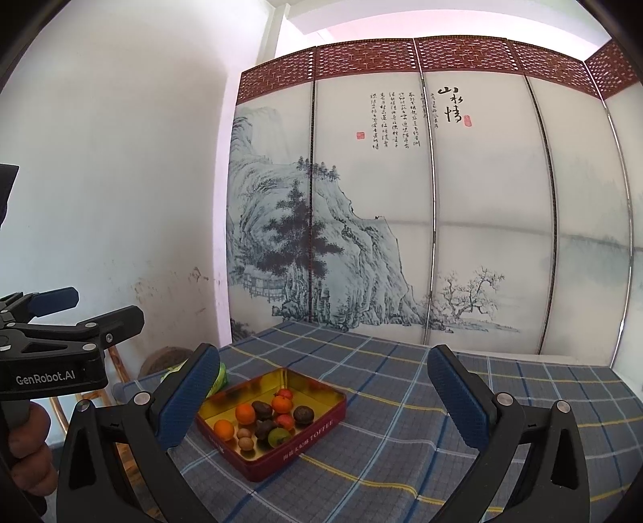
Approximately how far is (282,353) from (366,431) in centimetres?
38.7

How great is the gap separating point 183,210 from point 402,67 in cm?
124.3

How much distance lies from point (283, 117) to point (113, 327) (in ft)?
3.96

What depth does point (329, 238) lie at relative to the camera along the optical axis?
1.00m

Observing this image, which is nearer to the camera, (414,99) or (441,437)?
(441,437)

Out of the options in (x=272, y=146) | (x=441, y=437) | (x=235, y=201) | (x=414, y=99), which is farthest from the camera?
(x=235, y=201)

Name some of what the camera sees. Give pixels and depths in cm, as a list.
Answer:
- blue checked cloth (402, 423): 39.2 cm

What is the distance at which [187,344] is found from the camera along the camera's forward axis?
3.681ft

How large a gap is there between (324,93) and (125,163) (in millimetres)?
950

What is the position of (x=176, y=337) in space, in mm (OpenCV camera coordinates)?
(-731, 325, 1058)

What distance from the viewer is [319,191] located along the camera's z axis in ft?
3.27

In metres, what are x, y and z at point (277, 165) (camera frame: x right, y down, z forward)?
(-0.208, -0.495, 1.059)

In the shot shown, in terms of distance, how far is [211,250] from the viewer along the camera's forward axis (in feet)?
4.10

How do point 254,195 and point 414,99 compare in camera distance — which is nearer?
point 414,99

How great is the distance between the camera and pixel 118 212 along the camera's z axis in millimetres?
757

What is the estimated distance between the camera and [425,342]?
89.2cm

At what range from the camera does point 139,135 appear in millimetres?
758

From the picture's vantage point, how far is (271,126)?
1.05 metres
